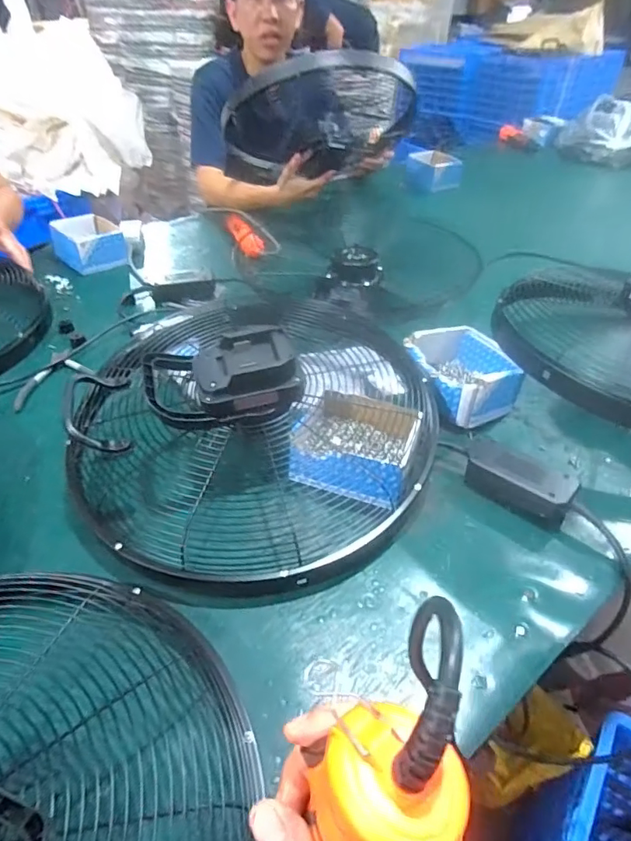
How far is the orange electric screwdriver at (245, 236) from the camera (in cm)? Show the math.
Edges: (227, 216), (261, 256)
Real size across the line of sight ≈ 12.1 cm
Size in the image = √((261 - 227)² + (256 - 216)²) = 52 px
Focal length ≈ 500 px
Distance from the camera = focal length · real size / size in the image = 500 · 12.1 / 52 = 116.3 cm
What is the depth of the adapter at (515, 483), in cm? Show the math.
Edges: (466, 451), (572, 503)
Real size across the line of sight ≈ 13.7 cm
Size in the image = √((572 - 466)² + (503 - 451)²) = 118 px
Distance from the camera = focal length · real size / size in the image = 500 · 13.7 / 118 = 58.1 cm
